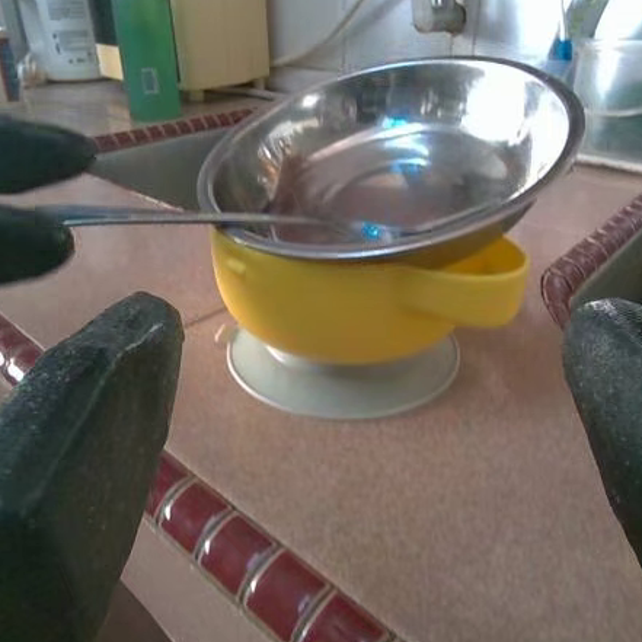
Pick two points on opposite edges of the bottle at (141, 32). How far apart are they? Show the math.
Actual size ≈ 6.0 cm
Edges: (117, 36), (172, 28)
Size in pixels = √((172 - 117)² + (36 - 28)²) = 56 px
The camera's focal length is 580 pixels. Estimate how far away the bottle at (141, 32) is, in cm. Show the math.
Depth = focal length × actual size / size in pixels = 580 × 6.0 / 56 = 62.1 cm
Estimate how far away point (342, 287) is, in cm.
18.8
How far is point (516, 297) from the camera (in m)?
0.187
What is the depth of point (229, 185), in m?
0.241
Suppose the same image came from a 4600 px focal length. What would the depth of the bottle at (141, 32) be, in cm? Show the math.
Depth = focal length × actual size / size in pixels = 4600 × 6.0 / 56 = 492.9 cm
